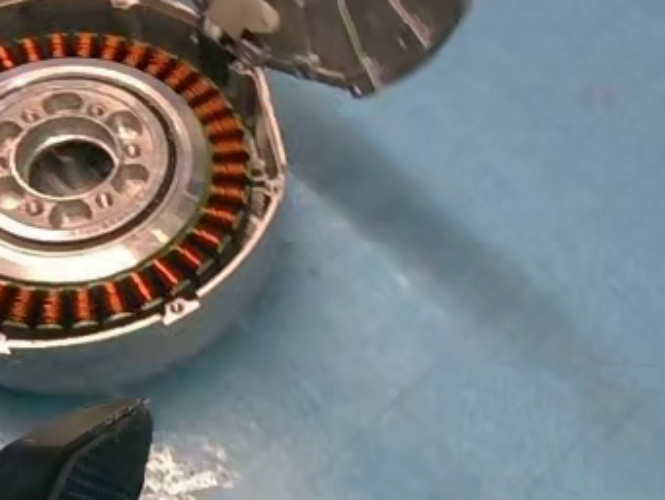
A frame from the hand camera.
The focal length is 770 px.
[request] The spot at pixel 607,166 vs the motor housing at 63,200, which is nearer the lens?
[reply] The motor housing at 63,200.
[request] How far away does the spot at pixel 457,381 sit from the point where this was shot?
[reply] The camera is 18.8 centimeters from the spot at pixel 457,381.
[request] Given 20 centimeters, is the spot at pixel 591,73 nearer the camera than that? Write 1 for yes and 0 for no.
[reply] 0
